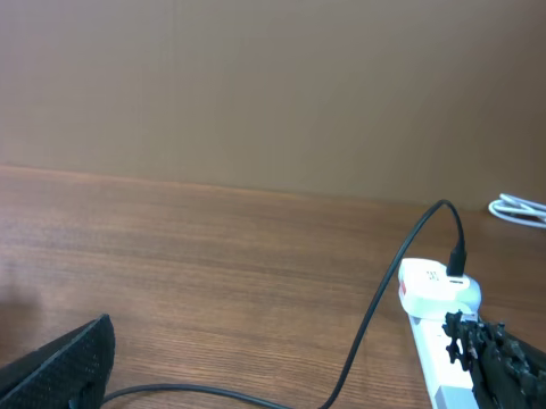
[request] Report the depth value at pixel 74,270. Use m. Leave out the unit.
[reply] 0.412
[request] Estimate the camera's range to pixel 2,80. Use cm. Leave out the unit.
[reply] 61.2
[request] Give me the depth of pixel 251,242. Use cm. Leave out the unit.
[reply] 48.3
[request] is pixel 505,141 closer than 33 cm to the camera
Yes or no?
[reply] No.
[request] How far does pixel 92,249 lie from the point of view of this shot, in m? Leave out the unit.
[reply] 0.450
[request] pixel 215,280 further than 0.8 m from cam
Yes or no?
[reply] No.
